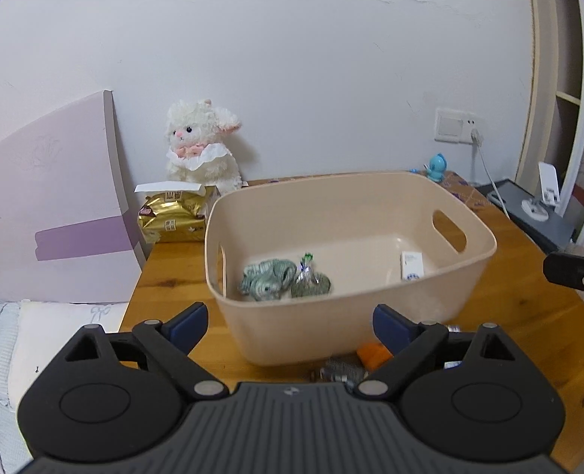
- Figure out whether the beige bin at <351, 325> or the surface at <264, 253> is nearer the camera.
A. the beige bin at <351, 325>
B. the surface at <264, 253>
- A
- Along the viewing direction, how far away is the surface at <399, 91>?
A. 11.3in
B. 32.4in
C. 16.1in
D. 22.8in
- D
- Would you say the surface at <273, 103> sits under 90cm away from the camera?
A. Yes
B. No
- A
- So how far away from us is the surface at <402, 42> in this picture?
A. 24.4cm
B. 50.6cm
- B
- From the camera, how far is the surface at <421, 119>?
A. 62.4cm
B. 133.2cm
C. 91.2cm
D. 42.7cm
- A
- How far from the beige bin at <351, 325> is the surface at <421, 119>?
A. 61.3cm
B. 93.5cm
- A
